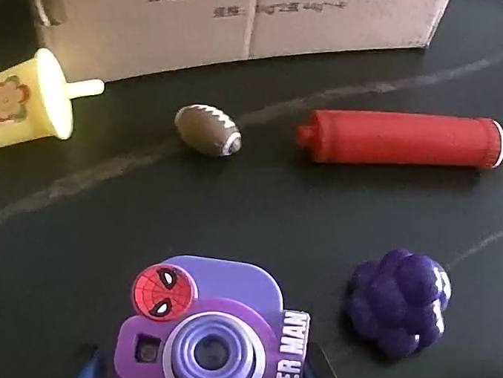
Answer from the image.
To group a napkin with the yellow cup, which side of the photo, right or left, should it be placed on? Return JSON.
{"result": "left"}

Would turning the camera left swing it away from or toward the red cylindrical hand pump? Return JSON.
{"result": "away from"}

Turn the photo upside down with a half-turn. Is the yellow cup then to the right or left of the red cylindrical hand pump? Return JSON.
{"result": "right"}

